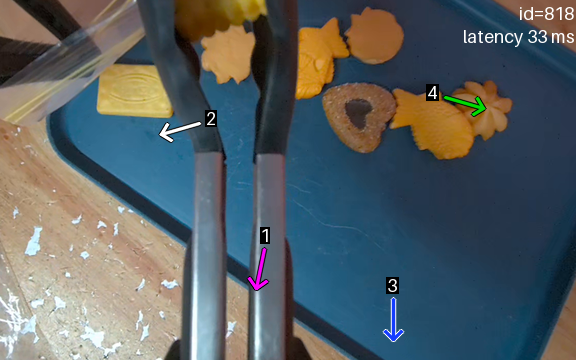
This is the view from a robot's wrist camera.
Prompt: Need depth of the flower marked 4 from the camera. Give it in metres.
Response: The distance between the lens and the flower marked 4 is 0.277 m.

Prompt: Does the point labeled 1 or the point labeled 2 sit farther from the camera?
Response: In terms of distance to the camera, between the point labeled 1 and the point labeled 2 the larger belongs to the point labeled 2.

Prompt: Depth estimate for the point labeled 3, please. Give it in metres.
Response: The depth of the point labeled 3 is 0.268 m.

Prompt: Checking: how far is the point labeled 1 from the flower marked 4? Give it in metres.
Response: A string stretched from the point labeled 1 to the flower marked 4 would measure 0.260 m.

